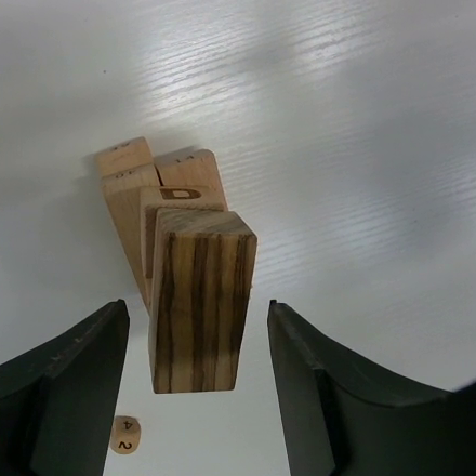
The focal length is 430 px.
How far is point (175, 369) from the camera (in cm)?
14.2
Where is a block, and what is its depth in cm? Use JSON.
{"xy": [205, 254], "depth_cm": 13.0}
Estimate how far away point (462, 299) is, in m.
0.273
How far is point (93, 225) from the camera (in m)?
0.207
